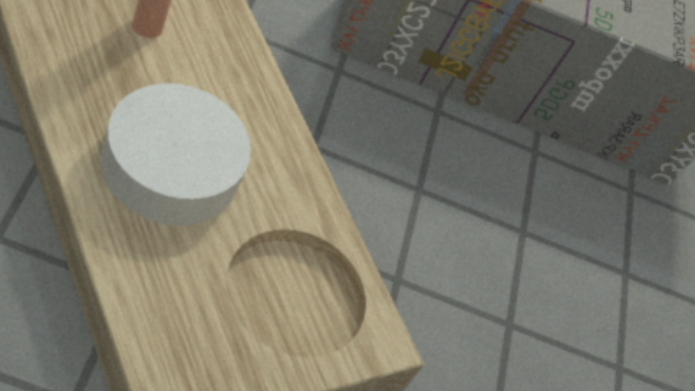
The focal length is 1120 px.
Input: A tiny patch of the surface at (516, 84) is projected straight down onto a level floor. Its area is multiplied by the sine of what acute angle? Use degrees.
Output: Approximately 0°.
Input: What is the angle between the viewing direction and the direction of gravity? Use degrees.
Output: Approximately 41°.
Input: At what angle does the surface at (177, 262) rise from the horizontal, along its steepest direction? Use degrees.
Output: Approximately 0°.
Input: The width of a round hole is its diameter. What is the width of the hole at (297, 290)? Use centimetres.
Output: Approximately 3.9 centimetres.
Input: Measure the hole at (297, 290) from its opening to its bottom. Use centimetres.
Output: Approximately 0.6 centimetres.
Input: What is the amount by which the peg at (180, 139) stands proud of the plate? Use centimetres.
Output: Approximately 1.3 centimetres.
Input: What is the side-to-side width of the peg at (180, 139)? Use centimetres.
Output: Approximately 3.9 centimetres.
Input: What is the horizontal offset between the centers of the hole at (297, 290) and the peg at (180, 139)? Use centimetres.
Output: Approximately 4.9 centimetres.
